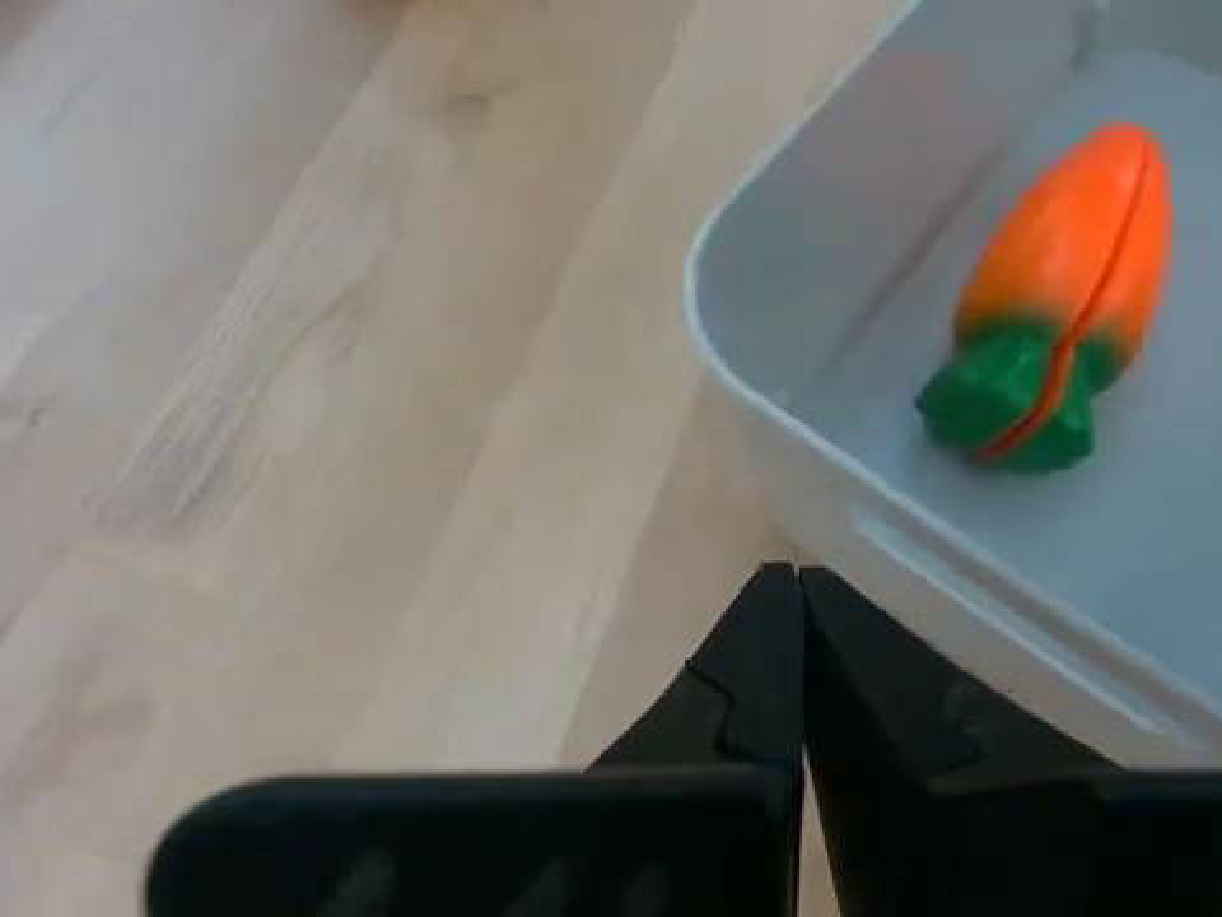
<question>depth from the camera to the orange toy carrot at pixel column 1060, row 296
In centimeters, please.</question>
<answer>Approximately 17.3 centimeters</answer>
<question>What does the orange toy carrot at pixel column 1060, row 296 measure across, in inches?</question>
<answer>Approximately 1.5 inches</answer>
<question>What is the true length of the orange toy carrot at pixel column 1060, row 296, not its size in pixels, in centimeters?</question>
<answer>Approximately 8.4 centimeters</answer>
